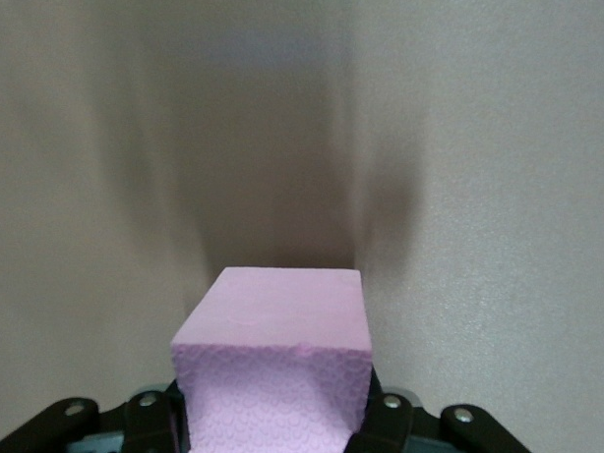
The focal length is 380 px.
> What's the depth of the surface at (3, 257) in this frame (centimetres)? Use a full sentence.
Relative to the camera, the surface at (3, 257) sits at a depth of 21.5 centimeters.
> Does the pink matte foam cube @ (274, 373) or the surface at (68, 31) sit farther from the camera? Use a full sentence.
When the pink matte foam cube @ (274, 373) and the surface at (68, 31) are compared by camera distance, the farther is the surface at (68, 31).
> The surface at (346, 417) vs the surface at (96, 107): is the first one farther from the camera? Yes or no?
no
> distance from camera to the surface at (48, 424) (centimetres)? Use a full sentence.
In camera coordinates, the surface at (48, 424) has a depth of 10.0 centimeters.
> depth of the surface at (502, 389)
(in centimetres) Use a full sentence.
The camera is separated from the surface at (502, 389) by 17.6 centimeters.
